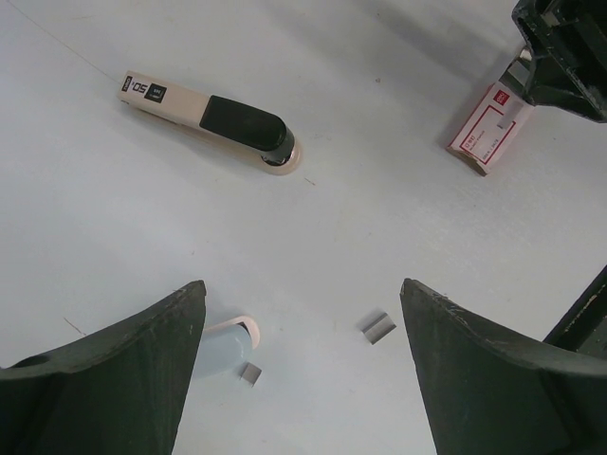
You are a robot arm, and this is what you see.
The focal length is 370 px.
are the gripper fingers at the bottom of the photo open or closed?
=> open, wide apart
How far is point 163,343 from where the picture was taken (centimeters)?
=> 10.5
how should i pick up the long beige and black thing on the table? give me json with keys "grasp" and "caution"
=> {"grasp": "close the fingers across its narrow sides near the middle", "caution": "grip gently and lift it level so it doesn't twist or slip"}
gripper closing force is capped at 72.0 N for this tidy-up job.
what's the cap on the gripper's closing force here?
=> the closing force is capped at 72.0 N.
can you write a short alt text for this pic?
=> a wrist-camera view of a pale tabletop with a few office supplies and dark gripper parts at the edges.
